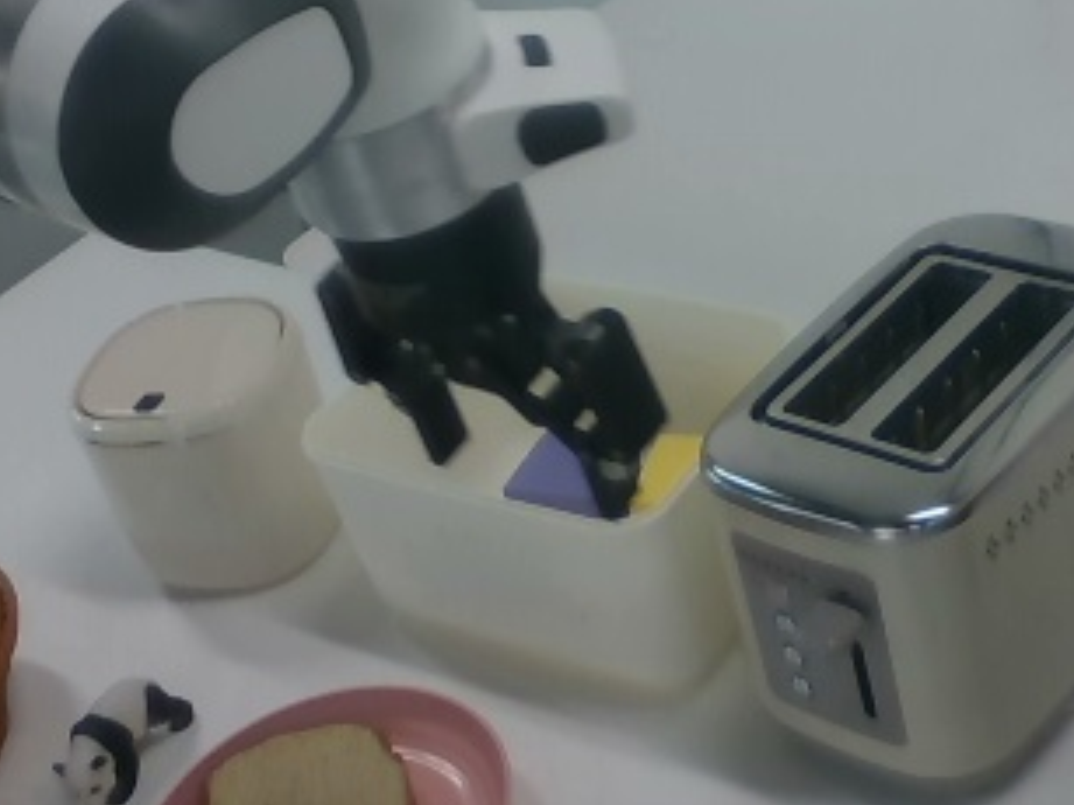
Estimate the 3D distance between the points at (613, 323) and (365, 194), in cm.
11.4
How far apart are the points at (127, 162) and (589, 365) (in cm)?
21.6
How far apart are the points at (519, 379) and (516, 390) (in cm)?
0.5
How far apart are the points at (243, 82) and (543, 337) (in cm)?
20.0
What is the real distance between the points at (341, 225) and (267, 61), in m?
0.118
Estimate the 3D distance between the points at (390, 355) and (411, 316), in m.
0.110
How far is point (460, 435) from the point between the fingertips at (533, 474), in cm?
4.4
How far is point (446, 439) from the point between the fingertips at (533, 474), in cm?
4.4
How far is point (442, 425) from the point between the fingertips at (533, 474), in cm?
4.6
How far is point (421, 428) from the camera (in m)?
0.902
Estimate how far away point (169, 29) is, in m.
0.634
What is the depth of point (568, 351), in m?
0.794
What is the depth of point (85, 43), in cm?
63.0
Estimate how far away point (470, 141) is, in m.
0.742
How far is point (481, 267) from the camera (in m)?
0.783
